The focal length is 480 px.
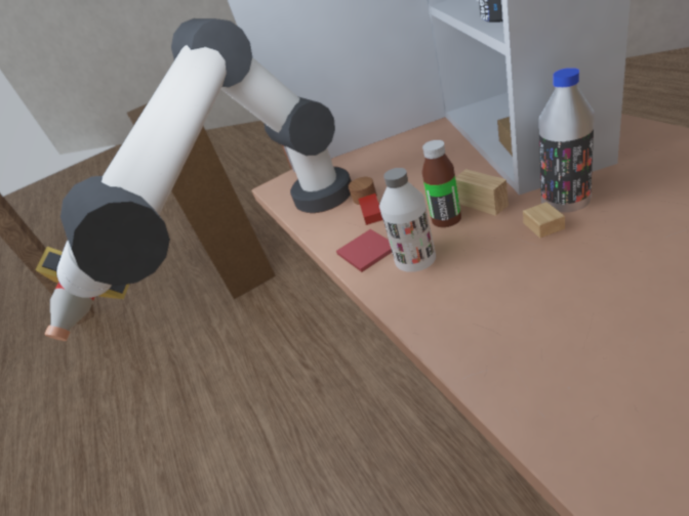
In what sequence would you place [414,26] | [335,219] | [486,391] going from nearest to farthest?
[486,391], [335,219], [414,26]

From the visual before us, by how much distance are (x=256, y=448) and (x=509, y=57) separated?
142.3 centimetres

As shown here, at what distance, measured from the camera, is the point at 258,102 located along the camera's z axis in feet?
2.465

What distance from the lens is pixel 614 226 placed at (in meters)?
0.643

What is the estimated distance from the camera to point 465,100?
1.026m

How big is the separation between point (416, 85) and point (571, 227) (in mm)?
488

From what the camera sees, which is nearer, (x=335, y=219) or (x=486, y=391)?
(x=486, y=391)

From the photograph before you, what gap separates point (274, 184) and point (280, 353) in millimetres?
1047

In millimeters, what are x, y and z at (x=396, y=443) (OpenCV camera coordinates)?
(161, 577, 1478)

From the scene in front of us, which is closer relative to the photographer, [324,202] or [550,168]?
[550,168]

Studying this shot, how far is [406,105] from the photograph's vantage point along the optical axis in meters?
1.015

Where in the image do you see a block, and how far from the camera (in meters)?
(543, 219), 0.656 meters

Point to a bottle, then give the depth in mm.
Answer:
[406,222], 631 mm

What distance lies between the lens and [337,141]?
1.026 m

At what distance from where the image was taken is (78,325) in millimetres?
2475

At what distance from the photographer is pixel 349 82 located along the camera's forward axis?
96.1 cm

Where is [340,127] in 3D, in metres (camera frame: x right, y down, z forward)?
(-0.008, -0.277, 1.010)

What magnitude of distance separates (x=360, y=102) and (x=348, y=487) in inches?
42.89

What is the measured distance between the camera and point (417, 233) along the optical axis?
0.645 meters
